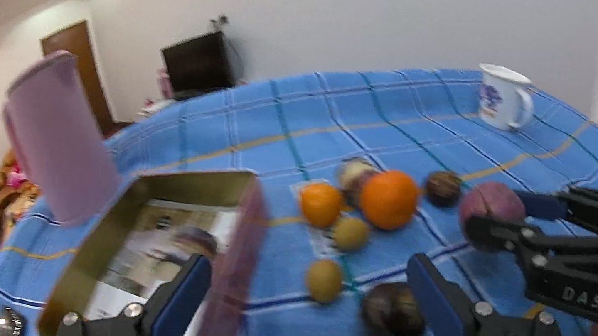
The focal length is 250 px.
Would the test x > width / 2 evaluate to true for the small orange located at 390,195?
Yes.
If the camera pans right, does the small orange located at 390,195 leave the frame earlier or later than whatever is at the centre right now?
Later.
